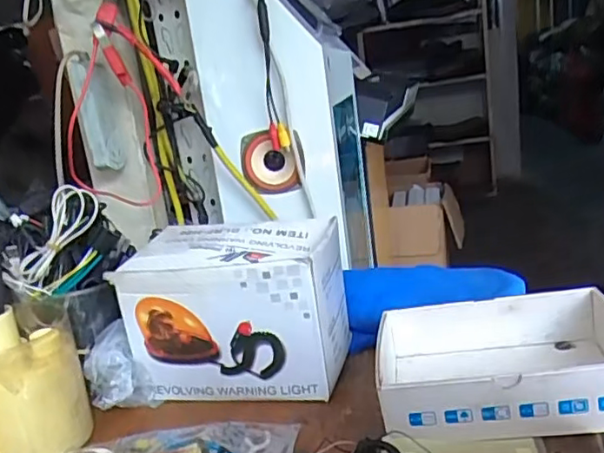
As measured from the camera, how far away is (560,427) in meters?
0.468

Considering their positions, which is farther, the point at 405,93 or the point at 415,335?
the point at 405,93

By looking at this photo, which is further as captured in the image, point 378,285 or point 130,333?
point 378,285

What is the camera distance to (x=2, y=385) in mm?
491

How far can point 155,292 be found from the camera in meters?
0.572

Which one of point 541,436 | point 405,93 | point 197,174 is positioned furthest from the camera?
point 405,93

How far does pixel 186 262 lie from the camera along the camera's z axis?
0.575 metres

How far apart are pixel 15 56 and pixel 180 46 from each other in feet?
6.894

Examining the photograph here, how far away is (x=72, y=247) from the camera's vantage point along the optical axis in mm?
628

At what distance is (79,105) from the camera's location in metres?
0.719

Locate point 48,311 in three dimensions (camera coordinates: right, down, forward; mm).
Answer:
(-258, 86, 605)

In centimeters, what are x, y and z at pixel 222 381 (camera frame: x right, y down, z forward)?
(-7.8, 15.3, 58.8)

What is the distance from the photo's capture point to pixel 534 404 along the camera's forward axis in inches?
18.31

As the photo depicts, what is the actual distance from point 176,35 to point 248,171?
200 mm

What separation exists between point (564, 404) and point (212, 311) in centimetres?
30.5

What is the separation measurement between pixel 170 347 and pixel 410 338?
0.242 metres

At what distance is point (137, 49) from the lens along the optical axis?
69.8 cm

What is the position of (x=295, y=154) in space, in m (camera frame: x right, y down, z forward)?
(-0.008, -0.085, 0.716)

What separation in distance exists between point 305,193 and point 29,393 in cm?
37.7

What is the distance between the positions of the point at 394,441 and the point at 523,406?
10.3 centimetres

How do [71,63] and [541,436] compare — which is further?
[71,63]

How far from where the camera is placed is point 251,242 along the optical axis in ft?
2.069

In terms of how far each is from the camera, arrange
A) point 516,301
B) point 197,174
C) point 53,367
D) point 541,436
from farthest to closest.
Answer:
point 197,174 → point 516,301 → point 53,367 → point 541,436
